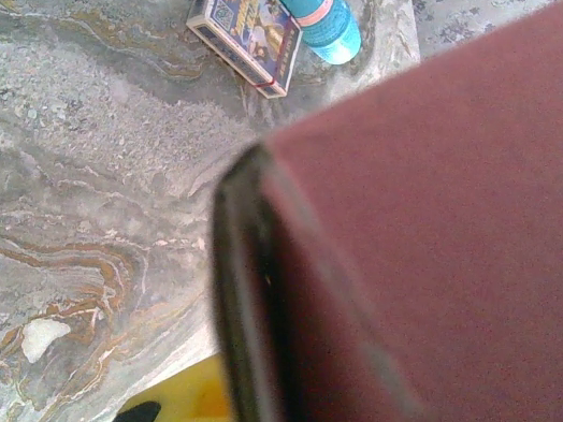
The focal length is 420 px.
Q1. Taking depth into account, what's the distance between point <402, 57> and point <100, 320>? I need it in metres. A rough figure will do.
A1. 0.49 metres

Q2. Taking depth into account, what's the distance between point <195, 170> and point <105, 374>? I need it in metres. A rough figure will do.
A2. 0.13 metres

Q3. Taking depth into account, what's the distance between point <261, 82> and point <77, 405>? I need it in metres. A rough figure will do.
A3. 0.23 metres

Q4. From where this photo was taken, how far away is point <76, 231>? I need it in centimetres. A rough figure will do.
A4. 21 centimetres

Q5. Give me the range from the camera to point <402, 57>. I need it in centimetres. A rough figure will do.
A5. 55 centimetres

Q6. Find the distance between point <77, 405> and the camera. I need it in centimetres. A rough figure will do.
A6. 21 centimetres

